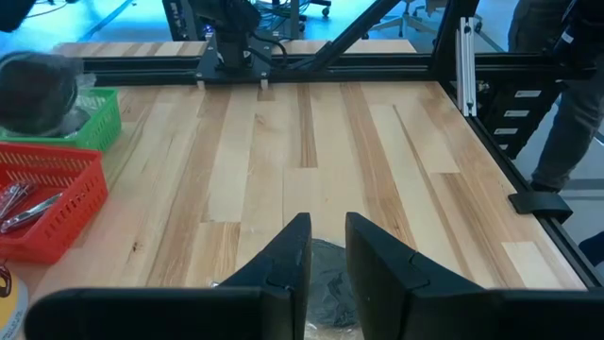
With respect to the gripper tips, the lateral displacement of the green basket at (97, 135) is 10 in to the left.
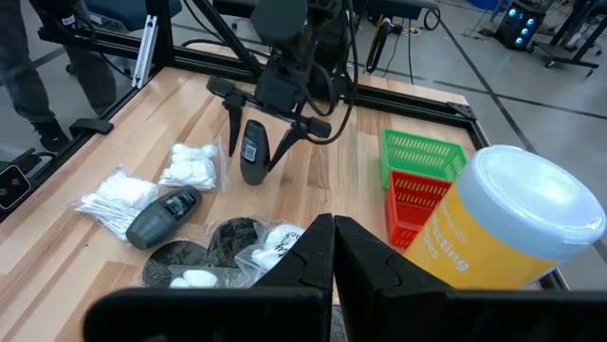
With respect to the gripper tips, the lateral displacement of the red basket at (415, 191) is 7 in to the right.
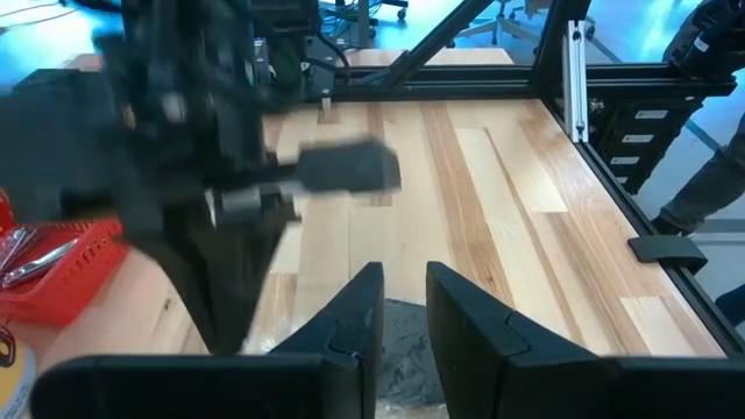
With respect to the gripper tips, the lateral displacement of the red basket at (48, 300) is 9 in to the left.
